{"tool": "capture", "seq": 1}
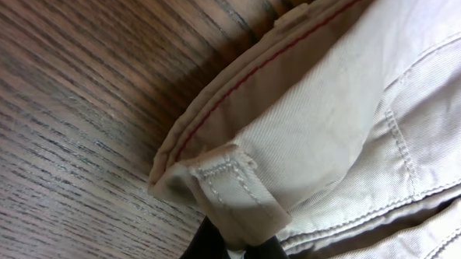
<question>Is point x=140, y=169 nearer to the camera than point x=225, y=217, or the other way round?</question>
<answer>point x=225, y=217</answer>
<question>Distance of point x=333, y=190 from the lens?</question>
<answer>around 11.2 centimetres</answer>
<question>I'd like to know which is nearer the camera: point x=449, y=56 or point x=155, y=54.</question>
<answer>point x=155, y=54</answer>
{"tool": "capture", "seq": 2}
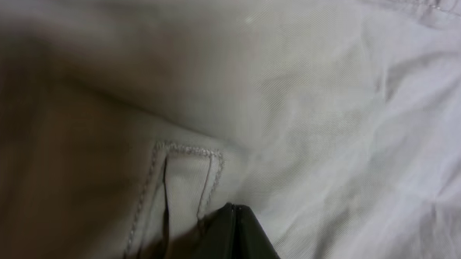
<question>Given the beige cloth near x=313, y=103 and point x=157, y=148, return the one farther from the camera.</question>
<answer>the beige cloth near x=313, y=103</answer>
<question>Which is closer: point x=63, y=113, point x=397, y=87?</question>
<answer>point x=63, y=113</answer>
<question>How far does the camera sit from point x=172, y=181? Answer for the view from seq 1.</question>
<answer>around 7.8 centimetres</answer>
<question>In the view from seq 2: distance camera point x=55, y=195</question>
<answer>around 8.2 centimetres</answer>
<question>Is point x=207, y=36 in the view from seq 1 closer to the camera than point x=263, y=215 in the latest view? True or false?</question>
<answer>true</answer>
